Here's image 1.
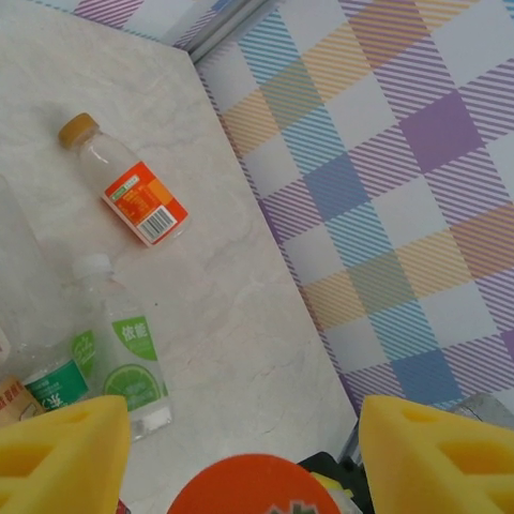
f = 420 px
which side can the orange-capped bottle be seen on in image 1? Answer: Left
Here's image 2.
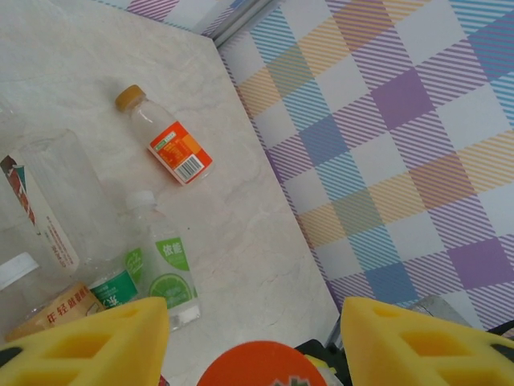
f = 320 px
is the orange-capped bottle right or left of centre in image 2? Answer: Left
